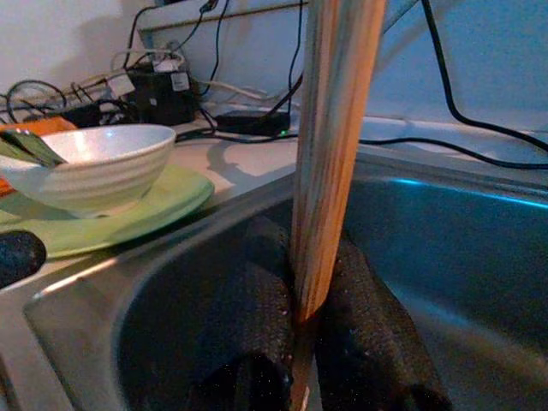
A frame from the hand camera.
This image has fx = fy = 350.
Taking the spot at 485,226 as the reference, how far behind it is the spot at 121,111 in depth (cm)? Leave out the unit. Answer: 33.6
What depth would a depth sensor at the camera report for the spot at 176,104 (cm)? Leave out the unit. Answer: 71.7
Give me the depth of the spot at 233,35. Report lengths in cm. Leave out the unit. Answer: 62.4
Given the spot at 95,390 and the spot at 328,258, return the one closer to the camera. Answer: spot at 328,258
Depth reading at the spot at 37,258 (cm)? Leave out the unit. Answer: 13.3
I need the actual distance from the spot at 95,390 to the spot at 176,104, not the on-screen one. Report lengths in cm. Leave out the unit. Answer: 63.5
